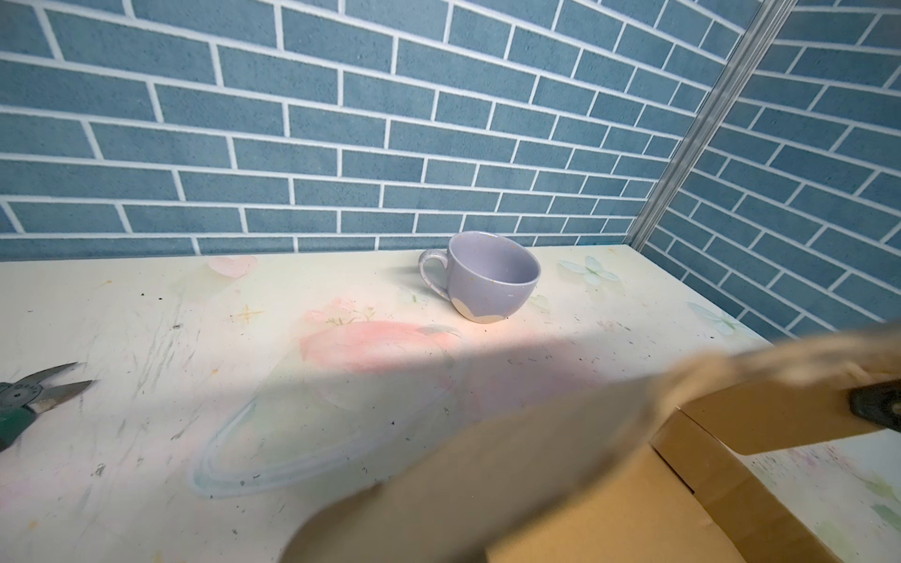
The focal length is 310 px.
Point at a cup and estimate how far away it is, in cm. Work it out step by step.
Position in the image: (486, 288)
Edge pixels: (449, 242), (521, 305)
Size in pixels = sqrt((521 - 449)**2 + (305 - 242)**2) = 96 px
Physical size ~ 11.8 cm
Distance from the camera = focal length * physical size / size in pixels = 310 * 11.8 / 96 = 38.1 cm
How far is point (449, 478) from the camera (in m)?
0.254
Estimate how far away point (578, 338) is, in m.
0.429
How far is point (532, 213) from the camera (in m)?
0.631
